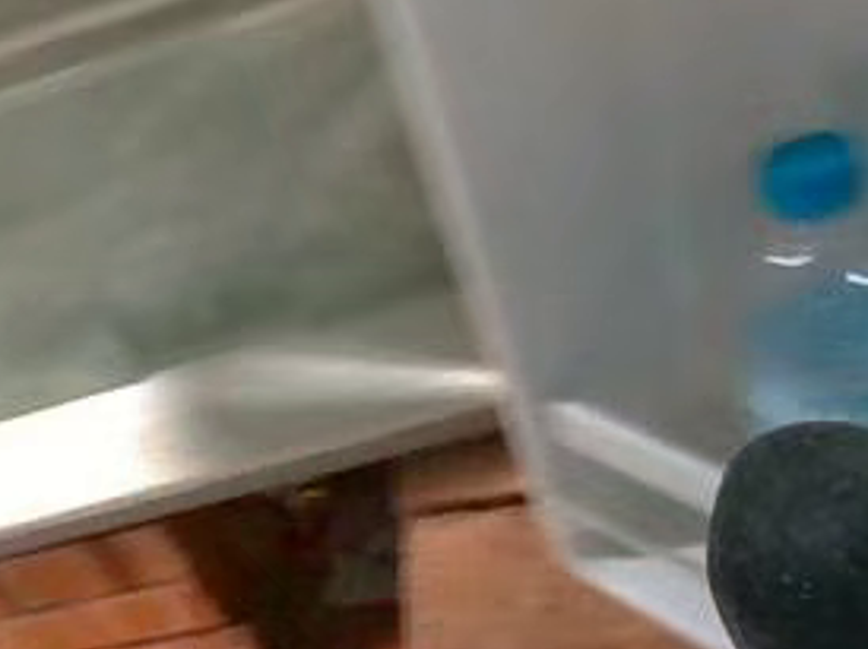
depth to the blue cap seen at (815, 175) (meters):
0.38
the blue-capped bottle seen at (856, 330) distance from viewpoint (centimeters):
40
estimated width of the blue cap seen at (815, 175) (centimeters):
3
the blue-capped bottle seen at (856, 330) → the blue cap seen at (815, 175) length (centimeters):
5
